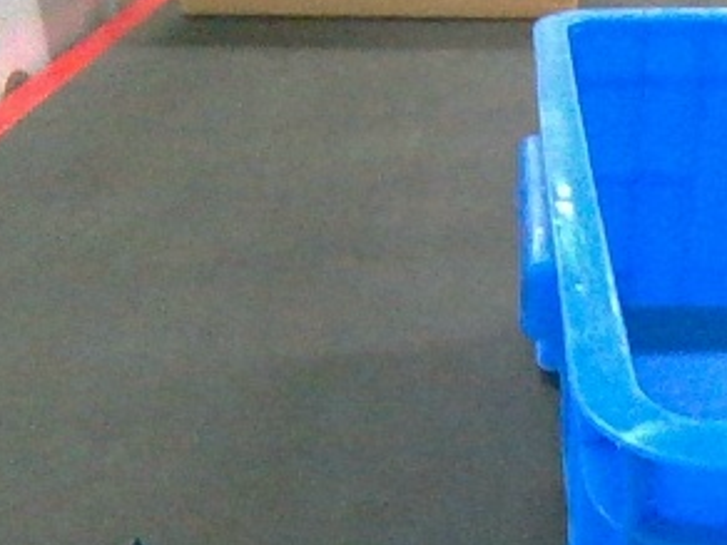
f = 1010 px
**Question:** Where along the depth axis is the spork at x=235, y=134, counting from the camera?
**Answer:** I can't see the spork here.

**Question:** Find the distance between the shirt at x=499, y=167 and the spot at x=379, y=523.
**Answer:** No shirt in view, so I can't say.

